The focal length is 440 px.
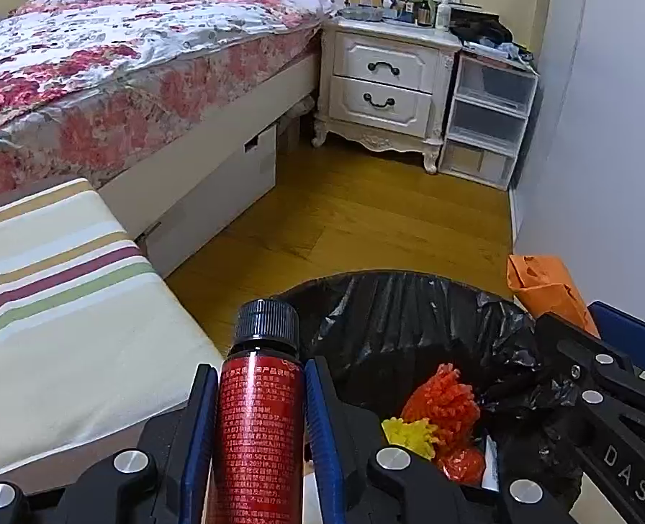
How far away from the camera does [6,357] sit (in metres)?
0.188

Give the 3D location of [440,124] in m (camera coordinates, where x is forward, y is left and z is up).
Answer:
(1.633, -0.471, 0.534)

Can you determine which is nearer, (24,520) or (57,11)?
(24,520)

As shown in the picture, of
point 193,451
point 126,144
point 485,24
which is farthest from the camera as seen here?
point 485,24

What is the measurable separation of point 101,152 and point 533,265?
737mm

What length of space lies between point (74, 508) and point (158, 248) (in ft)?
3.525

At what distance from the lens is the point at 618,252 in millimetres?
581

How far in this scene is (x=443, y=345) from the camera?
368 mm

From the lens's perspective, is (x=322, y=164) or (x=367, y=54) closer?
(x=367, y=54)

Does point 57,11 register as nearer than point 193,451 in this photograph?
No

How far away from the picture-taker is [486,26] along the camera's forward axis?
143.8 cm

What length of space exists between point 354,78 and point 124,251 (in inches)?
60.90

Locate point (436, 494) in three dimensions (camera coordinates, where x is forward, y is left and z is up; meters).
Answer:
(0.070, -0.022, -0.041)

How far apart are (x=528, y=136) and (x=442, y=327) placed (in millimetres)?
1564

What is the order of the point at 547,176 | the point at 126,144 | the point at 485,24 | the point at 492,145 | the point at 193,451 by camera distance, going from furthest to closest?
the point at 492,145 → the point at 485,24 → the point at 547,176 → the point at 126,144 → the point at 193,451

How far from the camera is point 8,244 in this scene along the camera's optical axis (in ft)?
0.850

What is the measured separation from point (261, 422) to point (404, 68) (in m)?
1.661

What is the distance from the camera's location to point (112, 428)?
0.563 feet

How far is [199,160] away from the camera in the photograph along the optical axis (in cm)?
105.8

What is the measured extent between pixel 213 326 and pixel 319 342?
72.4cm

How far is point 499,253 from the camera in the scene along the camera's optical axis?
4.558 ft

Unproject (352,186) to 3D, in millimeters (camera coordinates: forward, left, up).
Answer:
(1616, -113, 279)

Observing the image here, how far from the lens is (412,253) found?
4.414 feet
